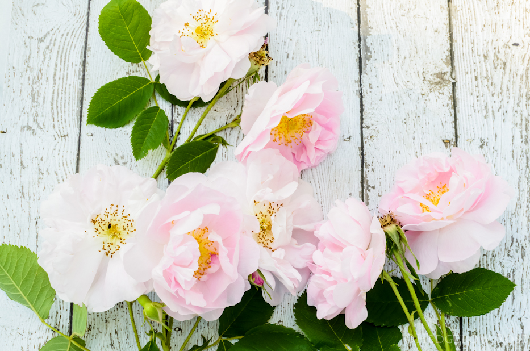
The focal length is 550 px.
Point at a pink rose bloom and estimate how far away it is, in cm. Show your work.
Location: (275, 218)
Opposite edges: (255, 152), (297, 292)
Apparent size = √((297 - 255)² + (292 - 152)²) = 146 px
Physical size ≈ 8.0 cm
Distance = focal length × physical size / apparent size = 550 × 8.0 / 146 = 30.1 cm
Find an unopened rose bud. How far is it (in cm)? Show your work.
Location: (151, 309)
Opposite edges: (140, 296), (165, 324)
Apparent size = √((165 - 140)² + (324 - 296)²) = 38 px
Physical size ≈ 1.9 cm
Distance = focal length × physical size / apparent size = 550 × 1.9 / 38 = 27.5 cm
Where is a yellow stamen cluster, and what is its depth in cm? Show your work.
Location: (113, 229)
Opposite edges: (107, 255), (118, 206)
Apparent size = √((118 - 107)² + (255 - 206)²) = 50 px
Physical size ≈ 2.7 cm
Distance = focal length × physical size / apparent size = 550 × 2.7 / 50 = 29.7 cm
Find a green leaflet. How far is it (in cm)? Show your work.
Location: (471, 292)
Opposite edges: (432, 299), (514, 285)
Apparent size = √((514 - 432)² + (299 - 285)²) = 83 px
Physical size ≈ 4.9 cm
Distance = focal length × physical size / apparent size = 550 × 4.9 / 83 = 32.5 cm
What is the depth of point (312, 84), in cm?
29.9
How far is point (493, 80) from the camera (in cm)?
35.3
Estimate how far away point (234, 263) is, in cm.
27.0
